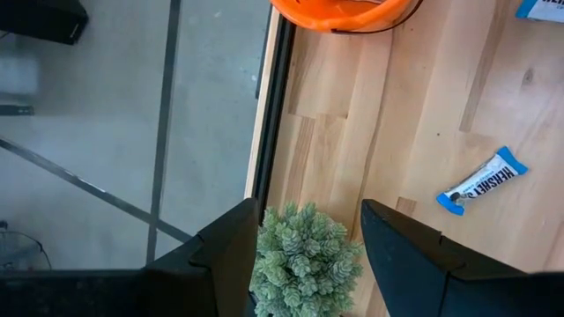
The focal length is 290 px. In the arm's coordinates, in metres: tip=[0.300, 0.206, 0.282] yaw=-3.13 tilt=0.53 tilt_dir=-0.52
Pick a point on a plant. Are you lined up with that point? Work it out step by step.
Plant: at (303, 259)
Spot straight below the gripper: (393, 157)
Offset right in the image ~ -0.071 m
Offset up in the image ~ -0.099 m
Image right, in the arm's axes = (cos(yaw), sin(yaw)) = (cos(-3.13), sin(-3.13)) = (-1.000, -0.012)
Image up, in the arm's axes = (-sin(yaw), cos(yaw)) = (0.012, -1.000)
Move = offset right * image right + offset up * image up = -0.071 * (-1.000, -0.012) + (-0.099) * (0.012, -1.000) = (0.070, 0.100) m
Goal = tip + move = (0.300, 0.206) + (0.070, 0.100) = (0.370, 0.306) m
Length of the move = sqrt(0.070**2 + 0.100**2) = 0.122 m
Lined up (within 0.02 m)? 0.122 >= 0.02, so no
